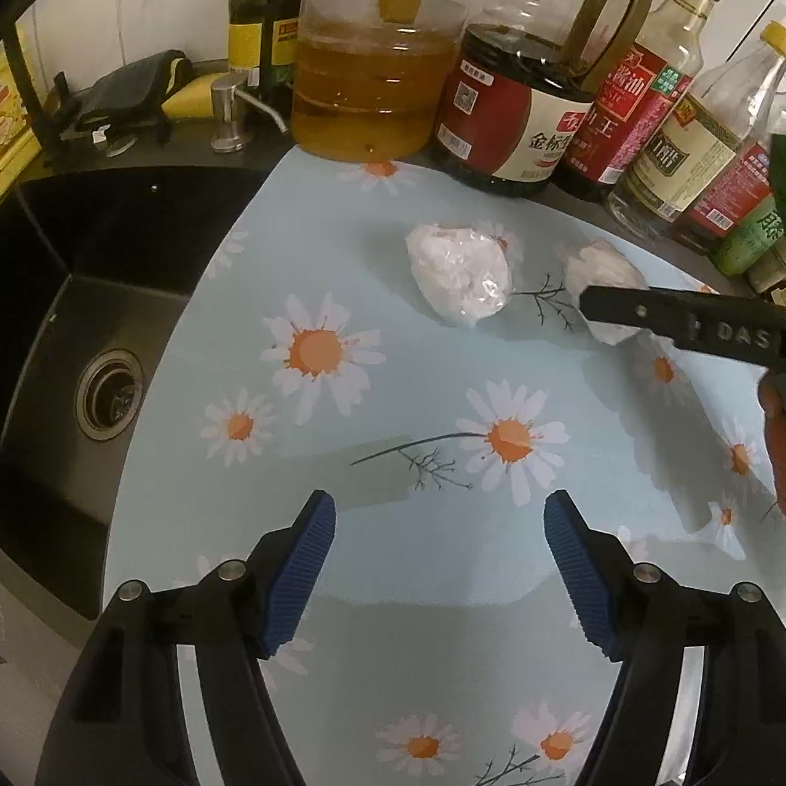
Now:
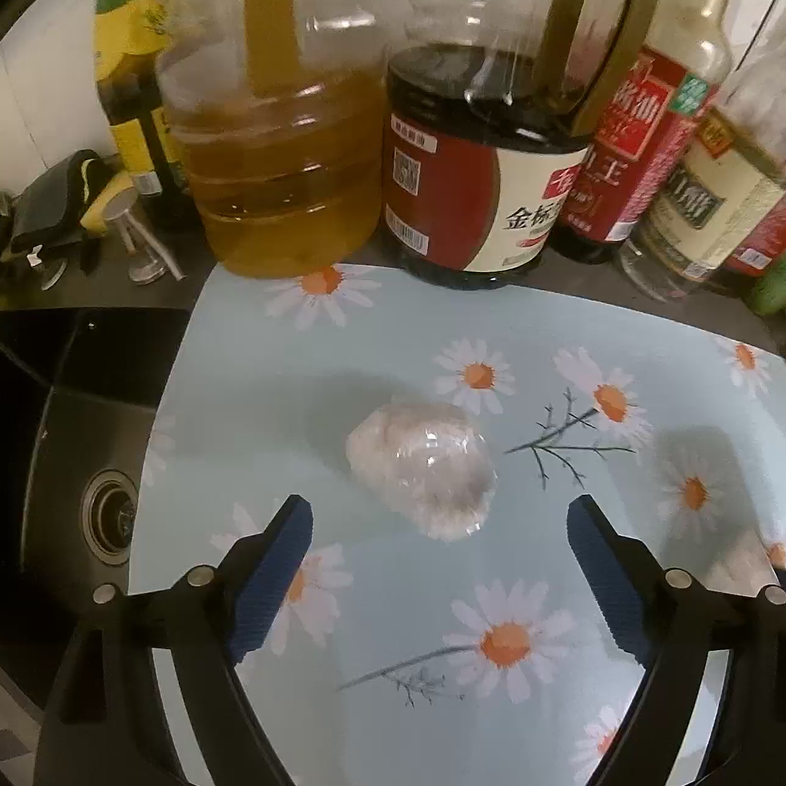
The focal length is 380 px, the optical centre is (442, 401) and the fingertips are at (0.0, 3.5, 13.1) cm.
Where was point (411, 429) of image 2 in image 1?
[460, 230]
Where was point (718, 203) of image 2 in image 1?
[684, 157]
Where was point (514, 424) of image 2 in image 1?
[521, 278]
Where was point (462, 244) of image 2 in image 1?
[495, 153]
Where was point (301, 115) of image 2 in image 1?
[400, 43]
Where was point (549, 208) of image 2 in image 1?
[559, 139]
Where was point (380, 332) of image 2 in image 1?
[425, 204]
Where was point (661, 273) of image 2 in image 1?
[641, 219]
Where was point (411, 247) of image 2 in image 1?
[456, 154]
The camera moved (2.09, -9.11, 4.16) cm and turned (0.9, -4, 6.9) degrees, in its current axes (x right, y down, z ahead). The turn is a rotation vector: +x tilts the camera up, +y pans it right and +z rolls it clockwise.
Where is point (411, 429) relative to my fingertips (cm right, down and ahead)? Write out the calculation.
Same point in image 1: (460, 230)
Lens distortion: too large to triangulate
Depth by eye ~ 12.9 cm
Right of the camera = (x - centre x) * depth / focal length = (411 - 442) * 12.9 / 380 = -1.1 cm
Down from the camera = (y - centre y) * depth / focal length = (429 - 401) * 12.9 / 380 = 1.0 cm
From the fingertips = (right, down, depth) - fingertips = (-1.1, 1.0, 12.9) - (0.0, 3.5, 13.1) = (-1.1, -2.5, -0.2) cm
Between the fingers? no
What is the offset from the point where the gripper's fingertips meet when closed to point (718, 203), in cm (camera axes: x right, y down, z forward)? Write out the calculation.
Same point in image 1: (684, 157)
Lens distortion: too large to triangulate
Depth by eye ~ 14.1 cm
Right of the camera ~ 14.7 cm
Down from the camera ~ -10.5 cm
From the fingertips = (right, down, depth) - fingertips = (14.7, -10.5, 14.1) - (0.0, 3.5, 13.1) = (14.7, -14.0, 1.0) cm
Between the fingers? no
